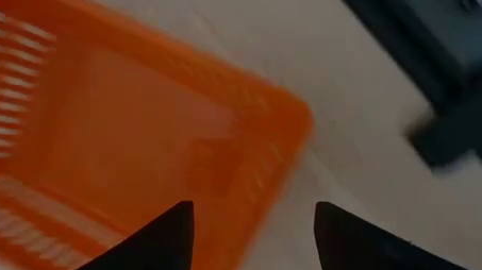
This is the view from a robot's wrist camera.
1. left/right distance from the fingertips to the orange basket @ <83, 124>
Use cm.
9.5 cm to the left
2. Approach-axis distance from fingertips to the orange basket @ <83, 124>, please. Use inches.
3.9 in
